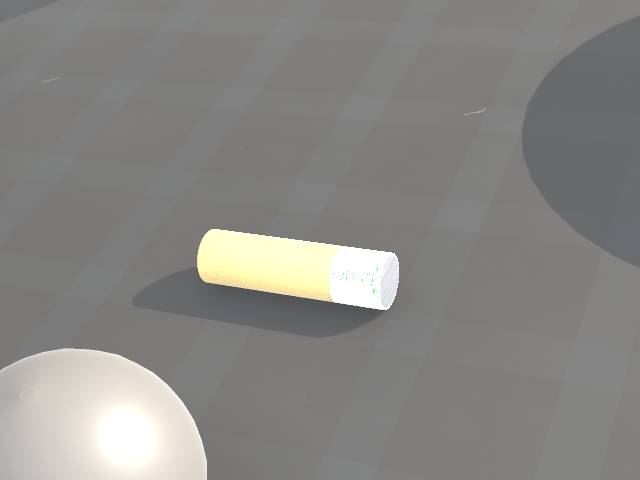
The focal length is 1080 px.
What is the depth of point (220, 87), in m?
0.467
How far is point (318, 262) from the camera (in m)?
0.341
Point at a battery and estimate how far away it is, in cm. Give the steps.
Pixel: (299, 268)
Opposite edges: (198, 252), (397, 282)
Apparent size = √((397 - 198)² + (282 - 252)²) = 201 px
True size ≈ 6.7 cm
Distance from the camera = focal length · true size / apparent size = 1080 · 6.7 / 201 = 36.0 cm
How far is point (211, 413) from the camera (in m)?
0.323
